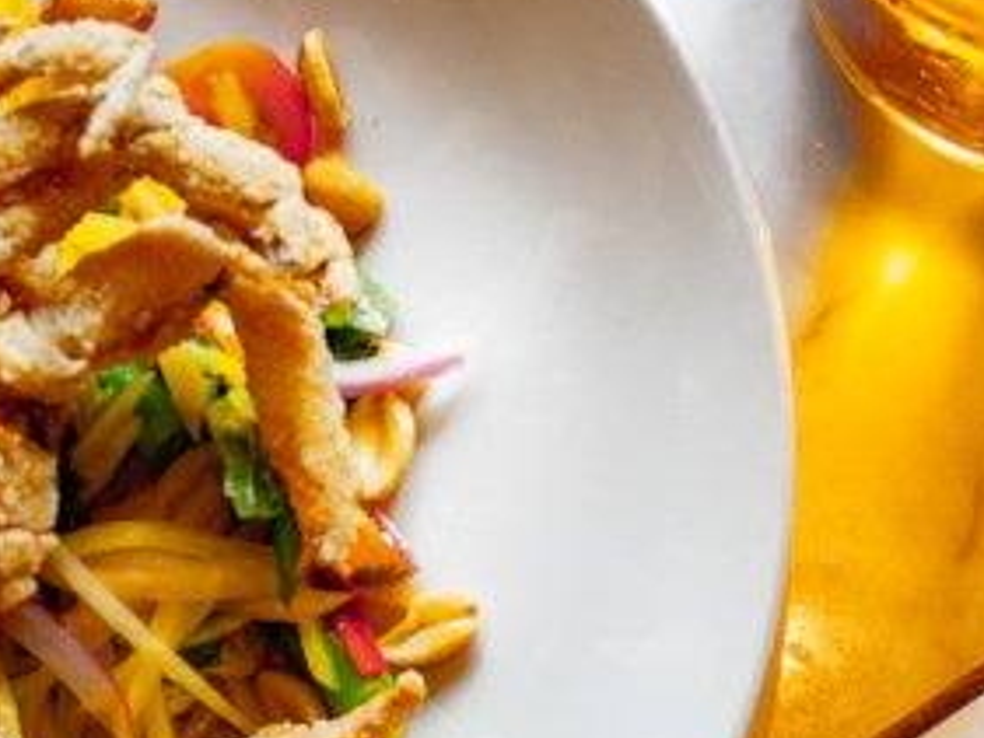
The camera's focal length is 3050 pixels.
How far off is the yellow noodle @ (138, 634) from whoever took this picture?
43.0 centimeters
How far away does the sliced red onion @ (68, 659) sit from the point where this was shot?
43.2 centimeters
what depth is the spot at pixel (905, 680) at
46.8 centimeters
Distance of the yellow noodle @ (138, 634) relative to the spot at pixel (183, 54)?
8.9 centimeters
